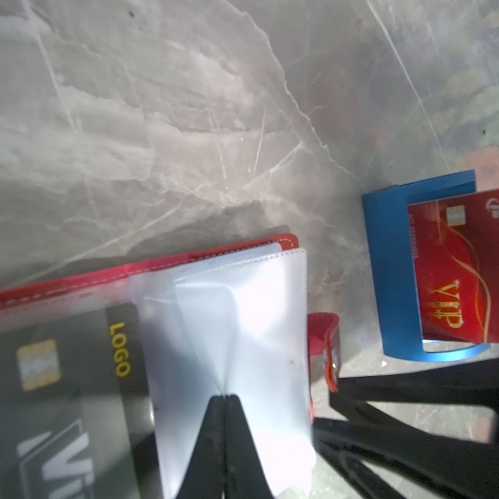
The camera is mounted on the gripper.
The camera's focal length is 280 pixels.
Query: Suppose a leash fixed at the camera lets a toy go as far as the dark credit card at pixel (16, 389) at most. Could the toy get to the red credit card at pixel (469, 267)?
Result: no
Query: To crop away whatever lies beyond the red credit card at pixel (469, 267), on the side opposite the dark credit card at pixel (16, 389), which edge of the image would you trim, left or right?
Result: right
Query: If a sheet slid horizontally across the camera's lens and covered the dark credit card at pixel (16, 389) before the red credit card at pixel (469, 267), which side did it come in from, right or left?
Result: left
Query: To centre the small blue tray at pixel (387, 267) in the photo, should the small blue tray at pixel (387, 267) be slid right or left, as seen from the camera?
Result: left
